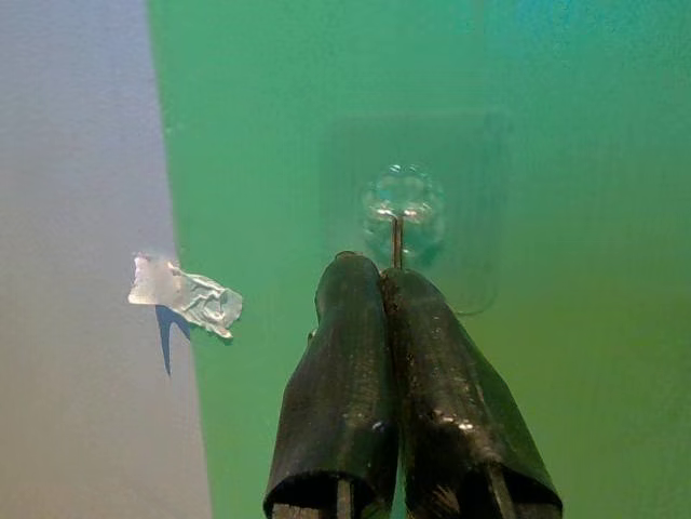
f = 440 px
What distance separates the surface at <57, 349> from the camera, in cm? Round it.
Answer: roughly 26 cm
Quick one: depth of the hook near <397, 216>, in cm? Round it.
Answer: roughly 13 cm
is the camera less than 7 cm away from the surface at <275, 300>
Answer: no
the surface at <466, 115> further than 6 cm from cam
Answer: yes
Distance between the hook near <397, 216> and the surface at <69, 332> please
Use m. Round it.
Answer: roughly 0.22 m
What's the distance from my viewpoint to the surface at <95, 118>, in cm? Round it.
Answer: roughly 19 cm
